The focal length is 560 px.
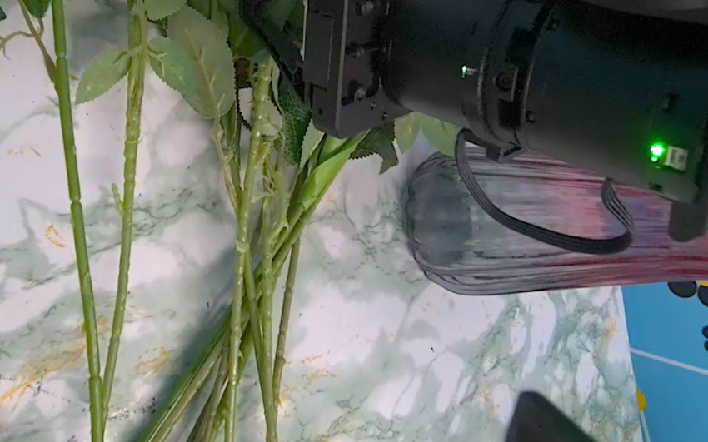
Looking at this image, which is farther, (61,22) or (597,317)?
(597,317)

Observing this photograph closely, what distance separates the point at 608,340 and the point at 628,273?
378mm

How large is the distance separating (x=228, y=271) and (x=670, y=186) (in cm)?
21.7

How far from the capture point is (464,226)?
1.368ft

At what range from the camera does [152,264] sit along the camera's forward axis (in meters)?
0.287

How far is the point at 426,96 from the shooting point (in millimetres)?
219

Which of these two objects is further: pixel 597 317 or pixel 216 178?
pixel 597 317

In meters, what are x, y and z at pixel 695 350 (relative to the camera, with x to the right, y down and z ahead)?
(0.379, 0.127, 0.802)

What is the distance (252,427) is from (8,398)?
0.143 m

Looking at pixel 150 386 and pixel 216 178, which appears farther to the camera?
pixel 216 178

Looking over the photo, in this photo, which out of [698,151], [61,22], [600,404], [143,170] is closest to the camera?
[698,151]

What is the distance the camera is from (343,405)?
0.398 metres

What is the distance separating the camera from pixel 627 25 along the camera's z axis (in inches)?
7.07

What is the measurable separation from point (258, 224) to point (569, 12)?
0.195m

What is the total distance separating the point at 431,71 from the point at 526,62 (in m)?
0.033

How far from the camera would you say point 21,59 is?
0.230 metres

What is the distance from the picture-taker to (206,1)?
0.284 m

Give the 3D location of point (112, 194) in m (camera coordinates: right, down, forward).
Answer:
(-0.122, -0.012, 0.268)

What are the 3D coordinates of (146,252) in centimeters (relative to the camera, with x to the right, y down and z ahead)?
(-10.9, 1.6, 28.4)

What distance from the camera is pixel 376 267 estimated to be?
0.429m

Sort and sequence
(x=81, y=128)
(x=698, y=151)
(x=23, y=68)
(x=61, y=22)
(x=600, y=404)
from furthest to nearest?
(x=600, y=404), (x=81, y=128), (x=23, y=68), (x=61, y=22), (x=698, y=151)

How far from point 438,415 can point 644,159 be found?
1.087 ft

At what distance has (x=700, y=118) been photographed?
172mm
